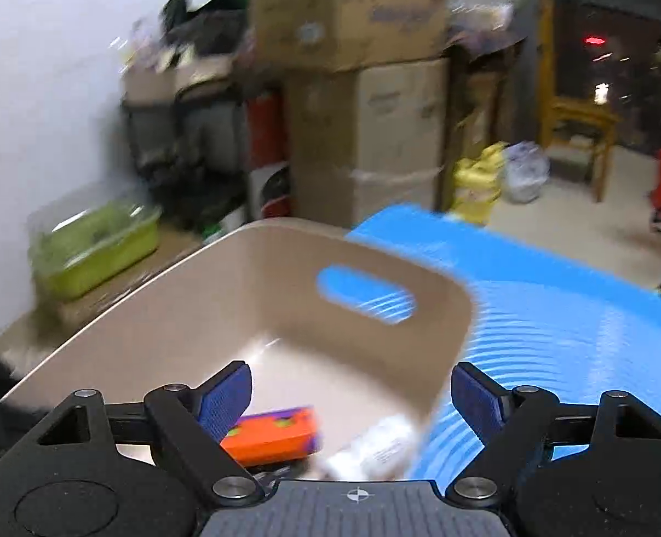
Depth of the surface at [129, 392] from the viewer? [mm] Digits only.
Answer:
265
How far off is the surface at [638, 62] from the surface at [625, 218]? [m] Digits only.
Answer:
1.510
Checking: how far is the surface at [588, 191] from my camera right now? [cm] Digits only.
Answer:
177.1
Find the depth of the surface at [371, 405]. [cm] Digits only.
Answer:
31.7
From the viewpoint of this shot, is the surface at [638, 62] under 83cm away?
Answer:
no
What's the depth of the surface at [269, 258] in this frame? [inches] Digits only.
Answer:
13.5
